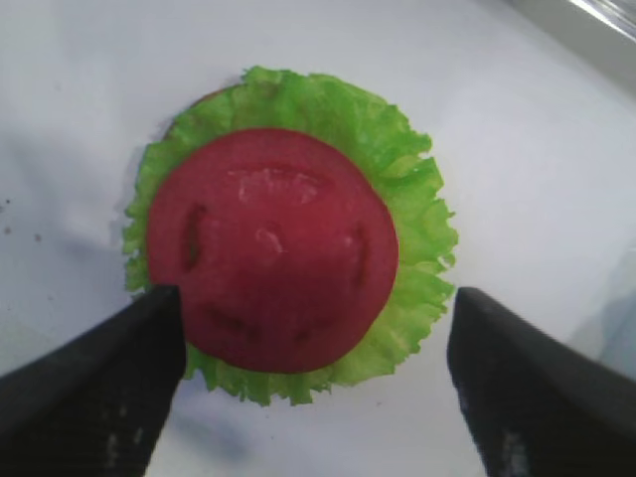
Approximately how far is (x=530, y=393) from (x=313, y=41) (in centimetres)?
14.0

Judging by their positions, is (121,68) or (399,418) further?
(399,418)

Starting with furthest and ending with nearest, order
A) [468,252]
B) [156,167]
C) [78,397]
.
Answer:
[468,252], [156,167], [78,397]

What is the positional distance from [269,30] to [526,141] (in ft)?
0.346

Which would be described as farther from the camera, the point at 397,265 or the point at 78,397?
the point at 397,265

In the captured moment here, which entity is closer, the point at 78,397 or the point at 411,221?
the point at 78,397

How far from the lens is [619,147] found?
0.191 meters

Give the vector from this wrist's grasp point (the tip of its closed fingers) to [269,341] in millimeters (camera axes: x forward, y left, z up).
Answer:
(41, 17, -15)

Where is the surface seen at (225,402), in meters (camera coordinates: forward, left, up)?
(0.196, 0.039, -0.072)

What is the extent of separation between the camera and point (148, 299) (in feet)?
0.352

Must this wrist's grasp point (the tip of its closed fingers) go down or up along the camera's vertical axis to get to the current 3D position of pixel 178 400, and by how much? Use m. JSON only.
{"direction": "down", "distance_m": 0.046}

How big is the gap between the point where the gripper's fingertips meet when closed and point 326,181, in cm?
5.5

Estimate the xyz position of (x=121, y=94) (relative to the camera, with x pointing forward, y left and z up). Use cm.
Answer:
(17.7, 7.2, 4.7)

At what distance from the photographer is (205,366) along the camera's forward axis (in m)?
0.168

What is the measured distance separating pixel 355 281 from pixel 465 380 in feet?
0.194

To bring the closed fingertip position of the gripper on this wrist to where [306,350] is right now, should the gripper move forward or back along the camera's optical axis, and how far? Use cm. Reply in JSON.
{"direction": "forward", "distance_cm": 4.3}

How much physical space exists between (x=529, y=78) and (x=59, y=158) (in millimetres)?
177

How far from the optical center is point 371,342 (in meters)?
0.173

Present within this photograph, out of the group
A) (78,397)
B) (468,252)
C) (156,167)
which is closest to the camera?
(78,397)

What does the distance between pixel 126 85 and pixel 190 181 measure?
0.049 meters

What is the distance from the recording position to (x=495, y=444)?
97mm

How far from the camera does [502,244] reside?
19.4cm

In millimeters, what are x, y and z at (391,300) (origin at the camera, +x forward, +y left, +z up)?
(173, -25, -27)

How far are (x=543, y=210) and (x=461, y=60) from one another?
67mm

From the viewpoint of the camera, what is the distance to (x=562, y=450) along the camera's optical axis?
7.1 cm

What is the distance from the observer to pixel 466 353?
111 millimetres

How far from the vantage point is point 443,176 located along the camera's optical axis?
18.9 centimetres
